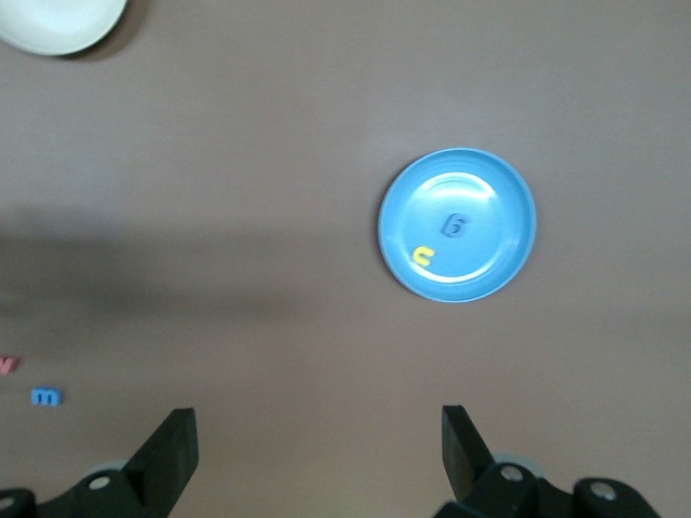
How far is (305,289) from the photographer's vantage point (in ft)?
1.873

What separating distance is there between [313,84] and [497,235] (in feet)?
1.001

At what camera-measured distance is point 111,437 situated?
61.5 cm

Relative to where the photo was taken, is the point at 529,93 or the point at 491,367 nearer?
the point at 529,93

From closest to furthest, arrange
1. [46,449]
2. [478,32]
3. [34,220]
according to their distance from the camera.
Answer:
[478,32] < [34,220] < [46,449]

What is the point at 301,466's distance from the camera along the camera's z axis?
2.036ft

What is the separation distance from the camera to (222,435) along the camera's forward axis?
612mm

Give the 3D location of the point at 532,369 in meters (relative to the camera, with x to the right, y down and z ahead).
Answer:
(0.262, 0.154, 0.588)

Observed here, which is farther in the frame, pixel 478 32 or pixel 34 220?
pixel 34 220

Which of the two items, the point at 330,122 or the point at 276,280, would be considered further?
the point at 276,280

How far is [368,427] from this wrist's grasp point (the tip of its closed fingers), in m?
0.482

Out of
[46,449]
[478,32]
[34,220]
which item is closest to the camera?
[478,32]

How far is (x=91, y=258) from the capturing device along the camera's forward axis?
0.566m

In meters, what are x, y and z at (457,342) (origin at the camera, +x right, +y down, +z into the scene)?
(0.153, 0.114, 0.582)

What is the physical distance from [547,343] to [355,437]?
1.002 feet

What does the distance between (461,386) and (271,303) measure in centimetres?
29.3

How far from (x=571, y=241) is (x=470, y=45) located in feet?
0.934

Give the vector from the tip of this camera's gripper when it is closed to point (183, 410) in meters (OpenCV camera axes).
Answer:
(-0.046, -0.008, -0.020)

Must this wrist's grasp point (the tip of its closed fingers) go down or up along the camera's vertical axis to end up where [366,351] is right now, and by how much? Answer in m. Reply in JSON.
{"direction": "down", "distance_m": 0.067}

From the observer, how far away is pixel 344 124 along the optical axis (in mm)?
532

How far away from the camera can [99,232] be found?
1.835ft

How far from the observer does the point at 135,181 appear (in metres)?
0.547

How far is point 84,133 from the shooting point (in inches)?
21.11

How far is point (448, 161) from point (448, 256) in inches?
4.83

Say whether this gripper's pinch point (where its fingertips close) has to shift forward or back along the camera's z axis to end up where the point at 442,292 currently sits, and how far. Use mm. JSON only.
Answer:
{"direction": "forward", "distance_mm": 388}

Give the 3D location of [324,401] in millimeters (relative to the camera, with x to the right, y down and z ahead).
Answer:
(-34, 204, 601)

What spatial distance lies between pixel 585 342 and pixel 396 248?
0.301 metres
